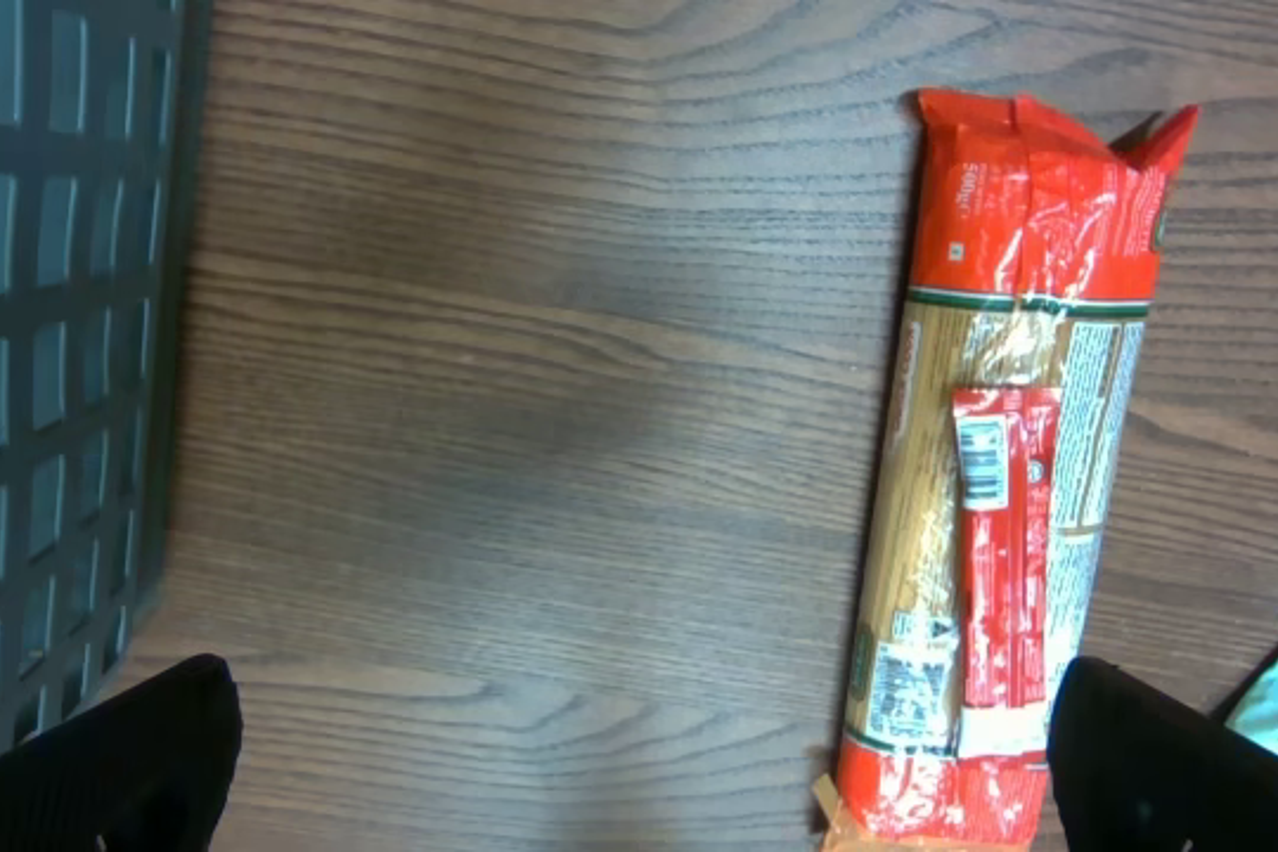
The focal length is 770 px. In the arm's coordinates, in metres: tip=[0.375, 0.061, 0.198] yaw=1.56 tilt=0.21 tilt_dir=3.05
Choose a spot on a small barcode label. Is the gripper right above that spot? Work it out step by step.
Small barcode label: pixel (978, 429)
Going straight down, the gripper lands at: (623, 385)
Error right in the image ≈ 0.119 m
Error up in the image ≈ -0.006 m
Image right, in the arm's axes = (cos(yaw), sin(yaw)) = (cos(1.56), sin(1.56)) = (0.011, 1.000)
Image up, in the arm's axes = (-sin(yaw), cos(yaw)) = (-1.000, 0.011)
Move = error right × image right + error up × image up = 0.119 × (0.011, 1.000) + (-0.006) × (-1.000, 0.011) = (0.007, 0.119) m
Goal = tip + move = (0.375, 0.061) + (0.007, 0.119) = (0.382, 0.180) m
Distance to move = √(0.007² + 0.119²) = 0.119 m
Lined up (within 0.02 m)? 0.119 ≥ 0.02, so no
